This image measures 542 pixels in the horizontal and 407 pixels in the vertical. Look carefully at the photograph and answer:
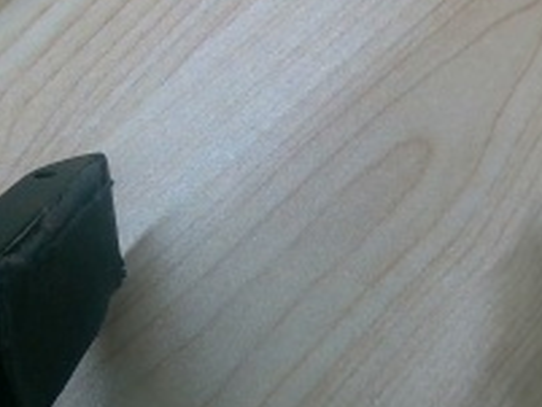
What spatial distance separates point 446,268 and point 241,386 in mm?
40

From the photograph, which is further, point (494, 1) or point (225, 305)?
point (494, 1)

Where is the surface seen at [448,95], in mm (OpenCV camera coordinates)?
(35, -21, 113)

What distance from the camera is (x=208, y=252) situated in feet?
0.339

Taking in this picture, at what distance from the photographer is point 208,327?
3.86 inches

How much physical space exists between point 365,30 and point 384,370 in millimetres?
69

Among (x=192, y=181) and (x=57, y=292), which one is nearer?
(x=57, y=292)

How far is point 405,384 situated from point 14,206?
6.3 cm

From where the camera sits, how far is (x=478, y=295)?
0.097 meters

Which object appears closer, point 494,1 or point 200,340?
point 200,340

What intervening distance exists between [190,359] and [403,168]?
5.1 cm

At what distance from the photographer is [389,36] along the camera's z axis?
120 mm

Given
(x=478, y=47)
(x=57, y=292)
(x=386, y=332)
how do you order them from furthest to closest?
(x=478, y=47) > (x=386, y=332) > (x=57, y=292)

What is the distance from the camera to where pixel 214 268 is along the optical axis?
0.335 feet

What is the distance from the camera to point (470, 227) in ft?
0.335

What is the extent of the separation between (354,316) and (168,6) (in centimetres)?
7.6

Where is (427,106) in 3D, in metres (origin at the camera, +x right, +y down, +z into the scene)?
(0.031, -0.019, 0.113)

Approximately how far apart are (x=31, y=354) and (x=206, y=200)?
4.5 cm

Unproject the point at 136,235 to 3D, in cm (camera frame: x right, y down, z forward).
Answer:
(-2.4, 0.6, 10.5)

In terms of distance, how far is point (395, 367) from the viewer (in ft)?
0.306

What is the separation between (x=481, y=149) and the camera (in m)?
0.108

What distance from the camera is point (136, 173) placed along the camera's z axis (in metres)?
0.110

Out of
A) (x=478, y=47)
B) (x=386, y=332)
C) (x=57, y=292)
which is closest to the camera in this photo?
(x=57, y=292)
